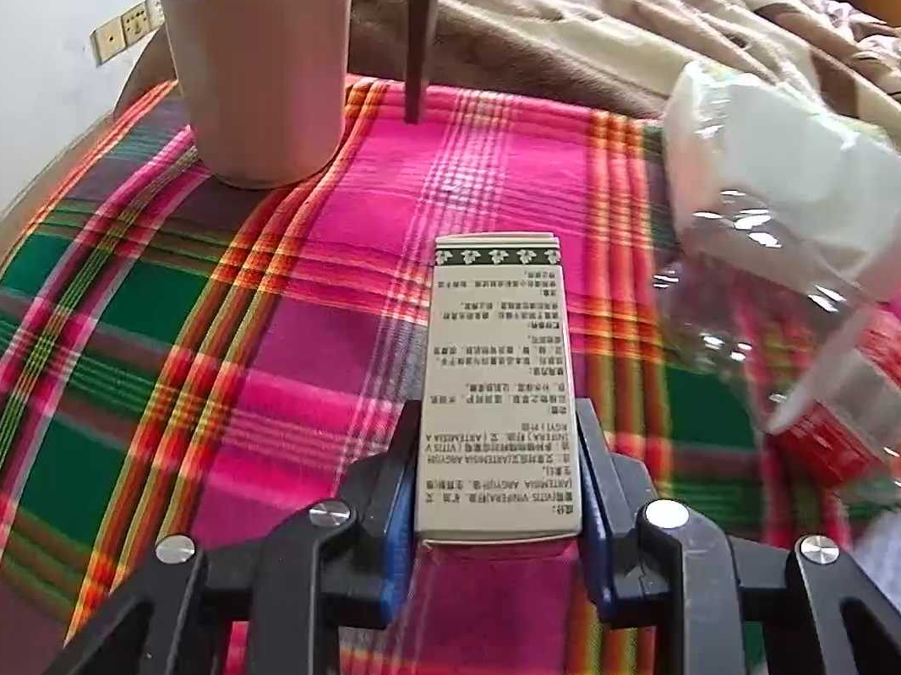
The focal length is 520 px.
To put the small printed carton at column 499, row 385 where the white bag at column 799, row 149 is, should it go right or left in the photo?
right

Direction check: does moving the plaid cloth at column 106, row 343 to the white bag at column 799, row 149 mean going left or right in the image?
right

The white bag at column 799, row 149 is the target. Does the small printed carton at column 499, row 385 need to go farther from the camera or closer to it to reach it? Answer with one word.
farther

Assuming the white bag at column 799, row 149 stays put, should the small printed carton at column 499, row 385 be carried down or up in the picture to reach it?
up

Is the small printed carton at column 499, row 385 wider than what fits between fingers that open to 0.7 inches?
yep

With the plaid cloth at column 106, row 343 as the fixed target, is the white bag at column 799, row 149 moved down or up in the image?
down

